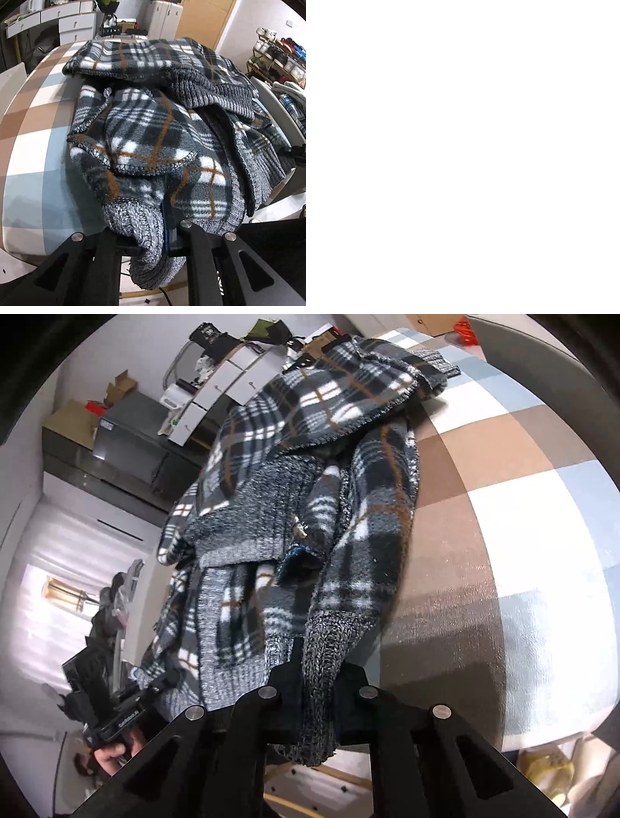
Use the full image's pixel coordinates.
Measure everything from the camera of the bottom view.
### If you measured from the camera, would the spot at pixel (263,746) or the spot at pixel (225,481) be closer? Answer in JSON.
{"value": "spot at pixel (263,746)"}

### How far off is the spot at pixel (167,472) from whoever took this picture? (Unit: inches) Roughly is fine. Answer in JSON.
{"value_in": 62}

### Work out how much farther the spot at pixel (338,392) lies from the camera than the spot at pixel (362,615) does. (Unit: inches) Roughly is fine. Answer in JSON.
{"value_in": 2}

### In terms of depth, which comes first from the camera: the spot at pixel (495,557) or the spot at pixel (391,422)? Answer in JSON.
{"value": "spot at pixel (495,557)"}

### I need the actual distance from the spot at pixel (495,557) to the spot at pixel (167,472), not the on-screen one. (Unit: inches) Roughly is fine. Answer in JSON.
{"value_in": 86}

